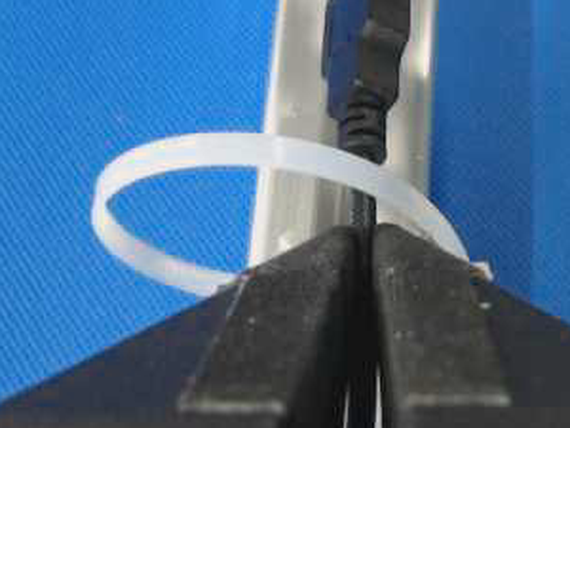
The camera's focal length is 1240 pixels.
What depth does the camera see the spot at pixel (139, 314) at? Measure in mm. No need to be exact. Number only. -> 233
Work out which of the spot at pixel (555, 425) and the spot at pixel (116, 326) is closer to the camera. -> spot at pixel (555, 425)
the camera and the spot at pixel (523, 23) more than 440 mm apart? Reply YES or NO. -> NO.
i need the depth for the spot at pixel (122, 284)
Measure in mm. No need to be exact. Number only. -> 236
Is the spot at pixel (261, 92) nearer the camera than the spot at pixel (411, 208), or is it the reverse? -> spot at pixel (411, 208)
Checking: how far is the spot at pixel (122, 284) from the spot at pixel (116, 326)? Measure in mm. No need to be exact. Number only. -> 9
